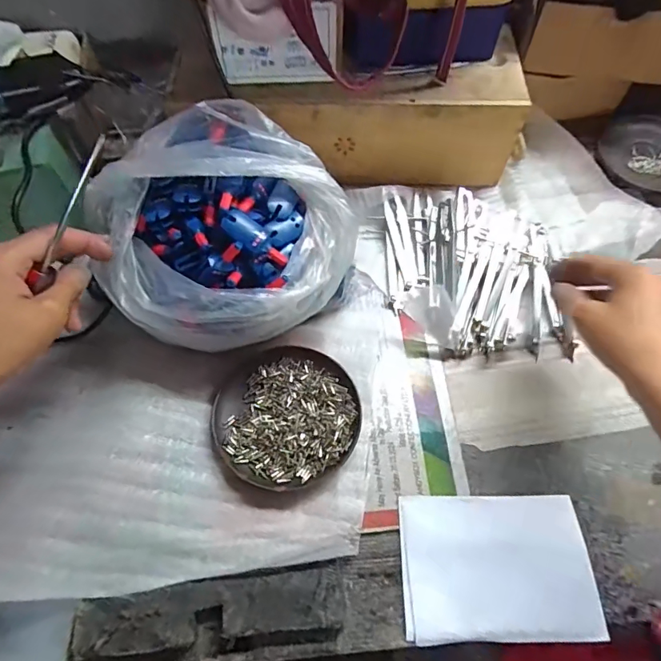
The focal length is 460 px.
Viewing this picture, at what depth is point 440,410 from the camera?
15.48 inches

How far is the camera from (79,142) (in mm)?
485

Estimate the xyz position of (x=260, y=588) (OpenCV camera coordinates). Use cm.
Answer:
(-4.8, 17.6, 31.5)

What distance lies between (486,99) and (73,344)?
0.437m

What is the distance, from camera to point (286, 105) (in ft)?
1.447

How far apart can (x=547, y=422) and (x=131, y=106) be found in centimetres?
56.9

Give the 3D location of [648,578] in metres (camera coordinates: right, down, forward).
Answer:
(0.226, 0.177, 0.328)

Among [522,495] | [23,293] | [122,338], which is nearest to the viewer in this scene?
[23,293]

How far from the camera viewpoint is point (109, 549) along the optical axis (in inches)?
12.89

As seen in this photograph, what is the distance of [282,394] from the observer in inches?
15.41

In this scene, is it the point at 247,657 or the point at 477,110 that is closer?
the point at 247,657

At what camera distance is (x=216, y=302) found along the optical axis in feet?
1.111

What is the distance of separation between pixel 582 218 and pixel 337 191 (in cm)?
27.8

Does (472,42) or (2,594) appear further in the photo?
(472,42)

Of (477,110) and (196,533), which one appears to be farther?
(477,110)

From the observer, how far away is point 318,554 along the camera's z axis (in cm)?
32.9

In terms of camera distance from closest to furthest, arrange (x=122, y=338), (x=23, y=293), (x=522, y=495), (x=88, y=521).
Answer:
(x=23, y=293) < (x=88, y=521) < (x=522, y=495) < (x=122, y=338)

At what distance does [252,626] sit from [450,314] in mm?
292

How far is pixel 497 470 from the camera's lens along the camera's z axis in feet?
1.219

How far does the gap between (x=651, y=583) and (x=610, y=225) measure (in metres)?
0.318

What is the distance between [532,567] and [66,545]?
33.0 cm

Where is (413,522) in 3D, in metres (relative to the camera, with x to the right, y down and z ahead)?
(0.063, 0.145, 0.350)

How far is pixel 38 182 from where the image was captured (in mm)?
409
